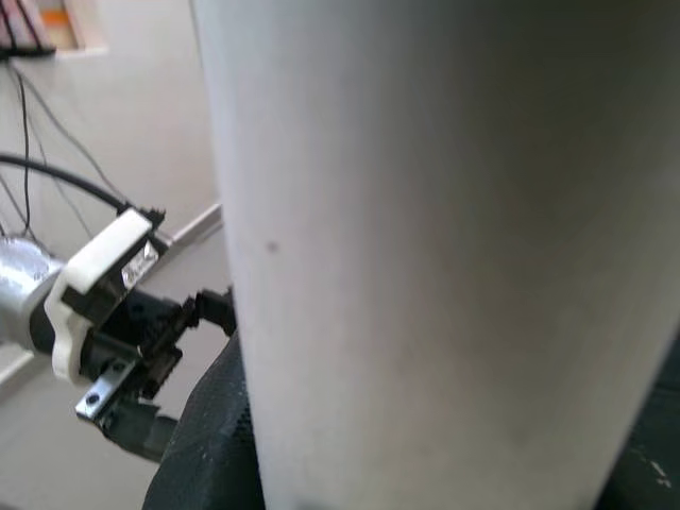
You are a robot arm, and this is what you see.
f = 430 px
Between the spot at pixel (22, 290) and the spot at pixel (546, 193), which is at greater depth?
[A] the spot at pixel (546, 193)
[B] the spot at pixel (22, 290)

[B]

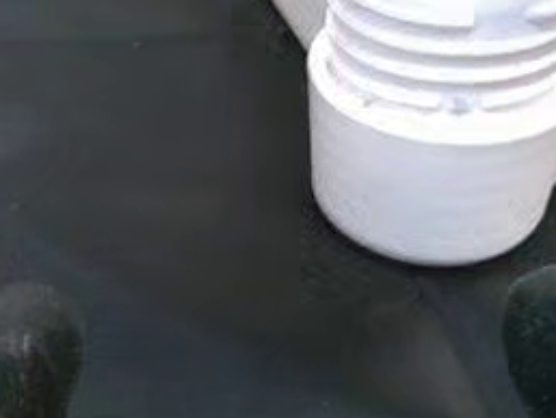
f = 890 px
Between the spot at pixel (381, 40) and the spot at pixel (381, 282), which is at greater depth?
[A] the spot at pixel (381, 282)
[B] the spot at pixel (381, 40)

[A]

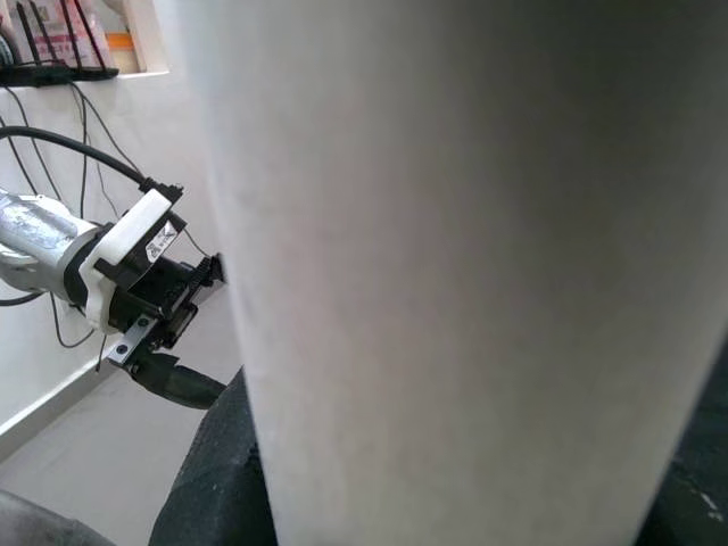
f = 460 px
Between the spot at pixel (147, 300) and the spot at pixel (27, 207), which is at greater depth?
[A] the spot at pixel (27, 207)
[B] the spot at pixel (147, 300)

[A]

